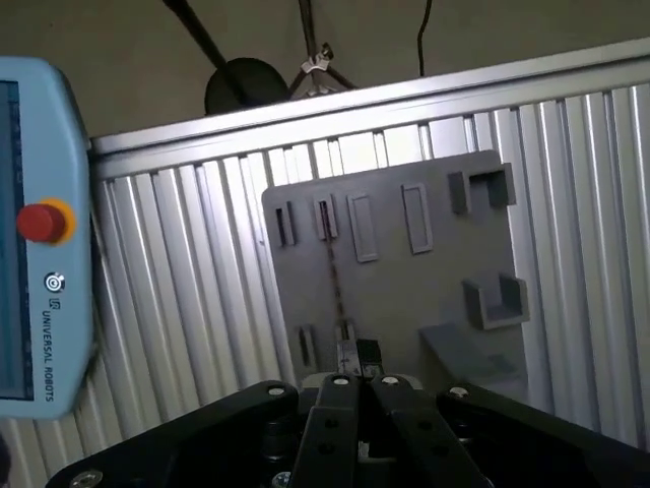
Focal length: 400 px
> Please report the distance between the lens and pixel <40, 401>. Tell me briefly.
336mm or so.
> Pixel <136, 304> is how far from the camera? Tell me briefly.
It's roughly 363mm from the lens.
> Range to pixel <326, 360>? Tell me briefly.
It's roughly 348mm from the lens.
